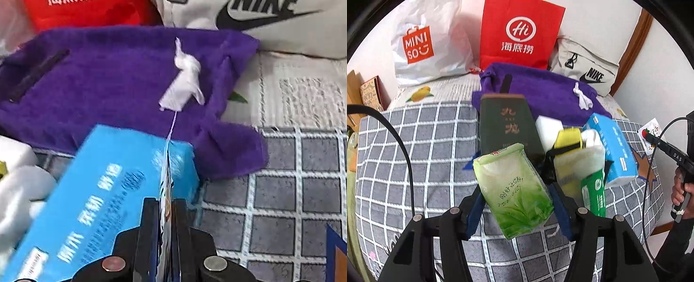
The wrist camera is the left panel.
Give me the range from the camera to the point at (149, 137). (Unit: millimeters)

220 millimeters, roughly.

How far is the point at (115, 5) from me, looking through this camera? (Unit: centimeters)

About 40.0 centimeters from the camera.

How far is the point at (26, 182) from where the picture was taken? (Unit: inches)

I'd estimate 8.1 inches.

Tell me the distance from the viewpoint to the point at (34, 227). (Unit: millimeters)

It's 181 millimeters away.

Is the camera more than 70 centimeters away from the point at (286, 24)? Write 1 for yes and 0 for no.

0

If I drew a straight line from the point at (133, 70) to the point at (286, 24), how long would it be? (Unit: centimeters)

About 21.5 centimeters, straight-line.

